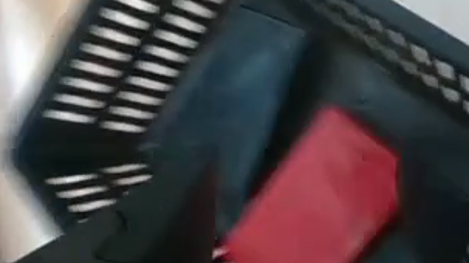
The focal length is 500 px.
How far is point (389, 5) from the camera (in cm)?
11.4
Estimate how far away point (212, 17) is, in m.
0.192
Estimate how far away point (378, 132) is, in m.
0.163
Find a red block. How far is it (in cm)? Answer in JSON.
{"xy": [324, 206], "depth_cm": 15.1}
